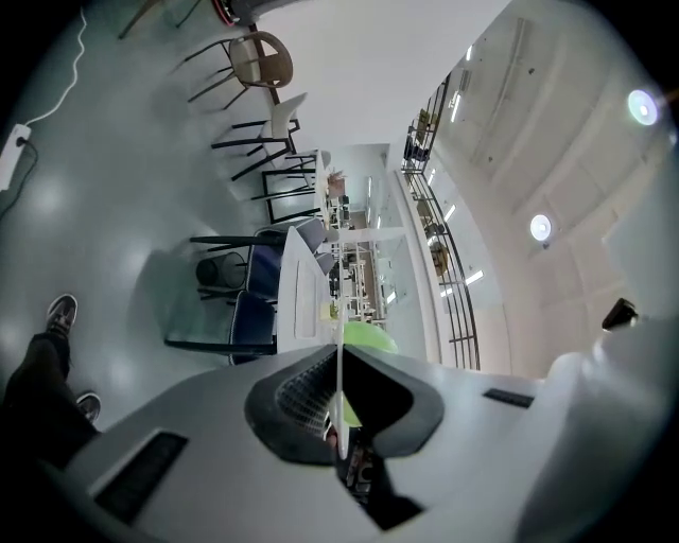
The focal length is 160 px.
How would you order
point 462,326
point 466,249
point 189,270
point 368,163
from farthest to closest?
1. point 368,163
2. point 466,249
3. point 462,326
4. point 189,270

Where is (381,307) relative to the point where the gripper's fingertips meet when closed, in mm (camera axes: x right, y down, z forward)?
(896, 815, 3184)

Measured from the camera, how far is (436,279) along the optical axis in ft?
10.273

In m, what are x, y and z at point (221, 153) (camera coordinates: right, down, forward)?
(-1.017, -0.980, 1.036)

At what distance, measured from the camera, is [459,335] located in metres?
2.845

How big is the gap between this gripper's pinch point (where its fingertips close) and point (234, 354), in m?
0.785

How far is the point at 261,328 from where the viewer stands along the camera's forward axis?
894mm

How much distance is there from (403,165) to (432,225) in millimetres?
2223

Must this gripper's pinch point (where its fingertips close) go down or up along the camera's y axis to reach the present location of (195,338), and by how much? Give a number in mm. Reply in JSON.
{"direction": "down", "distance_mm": 413}

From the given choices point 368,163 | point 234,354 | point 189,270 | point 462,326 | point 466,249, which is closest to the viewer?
point 234,354

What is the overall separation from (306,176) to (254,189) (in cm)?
89.3

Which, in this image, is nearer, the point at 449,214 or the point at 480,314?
the point at 480,314

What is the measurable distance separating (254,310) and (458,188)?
590.6 centimetres

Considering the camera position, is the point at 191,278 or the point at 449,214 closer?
the point at 191,278

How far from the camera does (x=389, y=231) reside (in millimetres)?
3758

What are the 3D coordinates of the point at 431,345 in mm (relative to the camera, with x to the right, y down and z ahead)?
(1843, 1580, 2764)

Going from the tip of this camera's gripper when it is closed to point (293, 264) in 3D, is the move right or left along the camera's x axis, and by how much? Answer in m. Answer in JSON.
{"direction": "left", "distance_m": 0.221}

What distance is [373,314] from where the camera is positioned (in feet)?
11.095

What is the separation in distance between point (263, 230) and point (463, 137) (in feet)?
22.196

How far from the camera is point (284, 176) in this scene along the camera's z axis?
235.0 cm

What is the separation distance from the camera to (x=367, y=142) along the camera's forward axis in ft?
8.309

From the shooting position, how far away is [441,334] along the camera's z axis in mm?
2741

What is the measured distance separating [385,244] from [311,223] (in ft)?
11.680

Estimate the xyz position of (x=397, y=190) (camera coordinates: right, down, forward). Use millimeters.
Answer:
(1677, -2180, 4217)

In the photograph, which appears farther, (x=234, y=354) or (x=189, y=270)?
(x=189, y=270)

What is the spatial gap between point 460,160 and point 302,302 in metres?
6.472

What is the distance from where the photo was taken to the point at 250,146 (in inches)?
56.79
